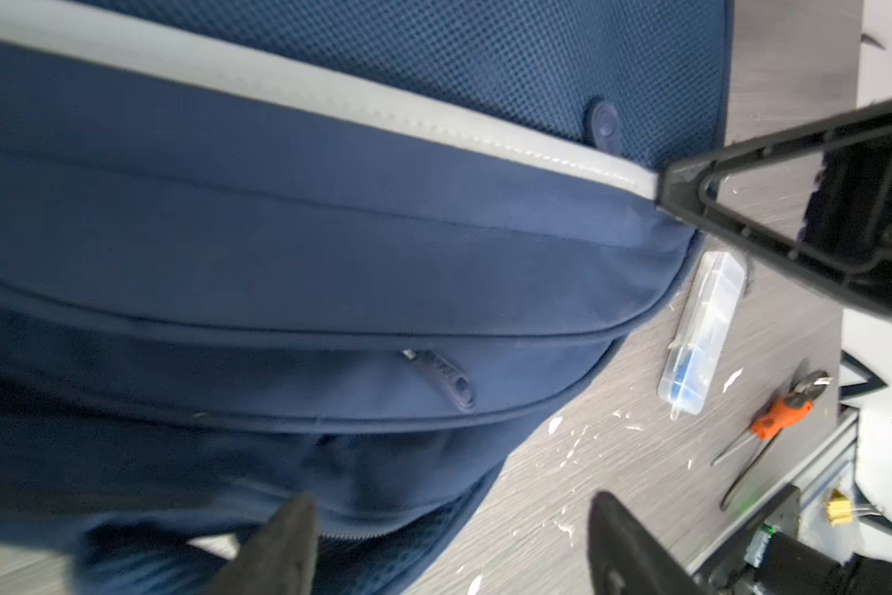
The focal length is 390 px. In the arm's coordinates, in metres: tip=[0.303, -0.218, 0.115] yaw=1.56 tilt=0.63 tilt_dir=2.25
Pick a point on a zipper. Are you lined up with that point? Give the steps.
Zipper: at (439, 370)
Going straight down, the gripper lands at: (374, 446)
Offset right in the image ~ 0.016 m
Offset up in the image ~ 0.027 m
Image right, in the arm's axes = (cos(yaw), sin(yaw)) = (cos(1.56), sin(1.56)) = (0.011, 1.000)
Image up, in the arm's axes = (-sin(yaw), cos(yaw)) = (-1.000, 0.011)
Move = offset right * image right + offset up * image up = 0.016 * (0.011, 1.000) + 0.027 * (-1.000, 0.011) = (-0.027, 0.016) m
Goal = tip + move = (0.303, -0.218) + (-0.027, 0.016) = (0.276, -0.202) m
Distance to move = sqrt((-0.027)**2 + 0.016**2) = 0.031 m
Lined up (within 0.02 m)? 0.031 >= 0.02, so no
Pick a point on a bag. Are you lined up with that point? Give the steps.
Bag: at (269, 252)
Going straight down, the gripper lands at: (374, 446)
Offset right in the image ~ -0.033 m
Offset up in the image ~ 0.062 m
Image right, in the arm's axes = (cos(yaw), sin(yaw)) = (cos(1.56), sin(1.56)) = (0.011, 1.000)
Image up, in the arm's axes = (-sin(yaw), cos(yaw)) = (-1.000, 0.011)
Move = offset right * image right + offset up * image up = -0.033 * (0.011, 1.000) + 0.062 * (-1.000, 0.011) = (-0.062, -0.032) m
Goal = tip + move = (0.303, -0.218) + (-0.062, -0.032) = (0.241, -0.250) m
Distance to move = sqrt((-0.062)**2 + (-0.032)**2) = 0.070 m
Lined up (within 0.02 m)? 0.070 >= 0.02, so no
